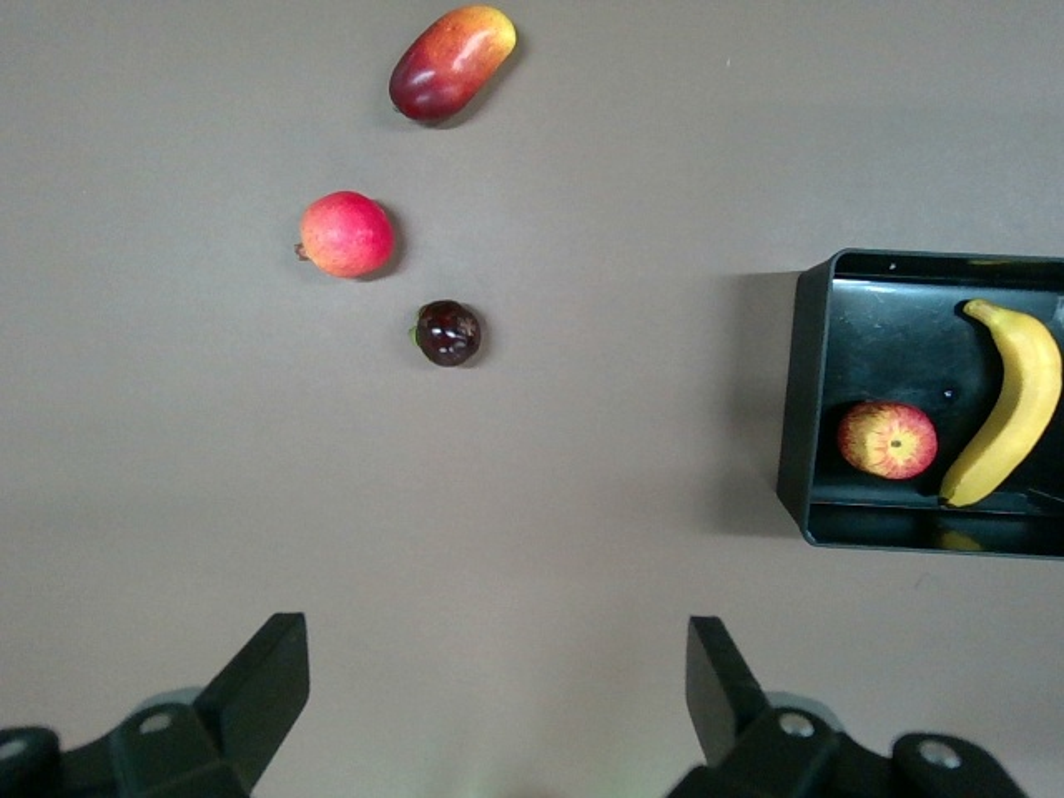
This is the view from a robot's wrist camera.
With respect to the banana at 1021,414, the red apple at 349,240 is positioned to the left in the frame.
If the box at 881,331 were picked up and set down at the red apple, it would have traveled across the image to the left.
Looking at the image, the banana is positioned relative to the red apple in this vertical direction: down.
